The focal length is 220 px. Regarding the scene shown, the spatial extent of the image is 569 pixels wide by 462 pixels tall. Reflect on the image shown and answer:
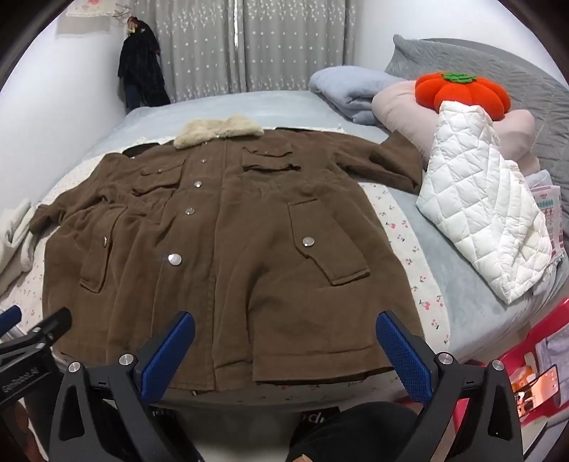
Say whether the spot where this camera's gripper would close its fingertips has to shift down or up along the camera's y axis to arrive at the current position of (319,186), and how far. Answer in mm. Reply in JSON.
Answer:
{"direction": "up", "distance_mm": 136}

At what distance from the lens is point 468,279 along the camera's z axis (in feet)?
0.896

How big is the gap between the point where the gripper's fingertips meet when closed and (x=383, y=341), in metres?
0.060

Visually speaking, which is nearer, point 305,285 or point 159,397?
point 159,397

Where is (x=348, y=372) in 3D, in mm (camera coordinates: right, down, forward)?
(59, 121, 177)

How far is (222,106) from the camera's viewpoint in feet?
3.540

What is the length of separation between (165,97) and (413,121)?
2.495 metres

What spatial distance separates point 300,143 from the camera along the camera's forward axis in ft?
1.725

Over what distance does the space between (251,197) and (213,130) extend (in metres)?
0.374

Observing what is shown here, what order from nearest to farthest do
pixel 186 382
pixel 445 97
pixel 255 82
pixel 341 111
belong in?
1. pixel 186 382
2. pixel 445 97
3. pixel 341 111
4. pixel 255 82

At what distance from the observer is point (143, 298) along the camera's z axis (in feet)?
0.667

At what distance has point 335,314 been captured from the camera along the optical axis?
220 millimetres

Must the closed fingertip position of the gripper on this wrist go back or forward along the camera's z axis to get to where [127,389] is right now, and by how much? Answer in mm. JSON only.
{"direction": "back", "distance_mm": 80}

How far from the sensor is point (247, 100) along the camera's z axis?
1143mm

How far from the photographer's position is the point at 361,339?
0.200m

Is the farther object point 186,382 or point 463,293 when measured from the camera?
point 463,293

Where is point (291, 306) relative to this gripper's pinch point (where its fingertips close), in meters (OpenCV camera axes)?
(0.004, 0.028, 0.094)

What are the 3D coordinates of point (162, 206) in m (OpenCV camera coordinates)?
(-0.217, -0.067, 0.338)

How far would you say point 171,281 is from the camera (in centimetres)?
23.0

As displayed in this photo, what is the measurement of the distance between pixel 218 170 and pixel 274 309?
348 millimetres

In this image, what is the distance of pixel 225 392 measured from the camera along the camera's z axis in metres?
0.196

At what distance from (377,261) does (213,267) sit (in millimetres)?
209

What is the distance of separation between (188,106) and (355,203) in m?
1.472

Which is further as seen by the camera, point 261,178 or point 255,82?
point 255,82

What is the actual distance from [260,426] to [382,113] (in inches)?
42.54

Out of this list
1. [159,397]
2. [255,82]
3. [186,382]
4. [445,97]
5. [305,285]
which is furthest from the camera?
[255,82]

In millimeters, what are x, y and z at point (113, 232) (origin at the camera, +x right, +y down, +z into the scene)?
(-270, -19, 264)
